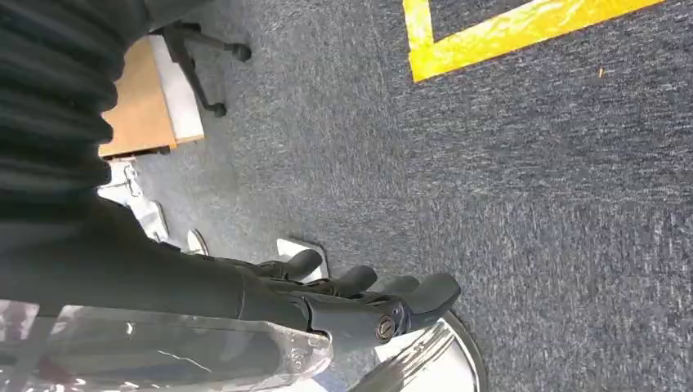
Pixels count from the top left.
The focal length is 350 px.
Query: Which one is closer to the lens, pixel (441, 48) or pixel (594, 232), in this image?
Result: pixel (594, 232)
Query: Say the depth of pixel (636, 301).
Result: about 21.1 inches
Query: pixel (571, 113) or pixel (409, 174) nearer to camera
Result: pixel (571, 113)
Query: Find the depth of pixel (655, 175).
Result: about 18.9 inches
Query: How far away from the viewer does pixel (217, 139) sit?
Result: about 64.7 inches
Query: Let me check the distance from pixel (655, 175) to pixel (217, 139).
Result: about 61.8 inches
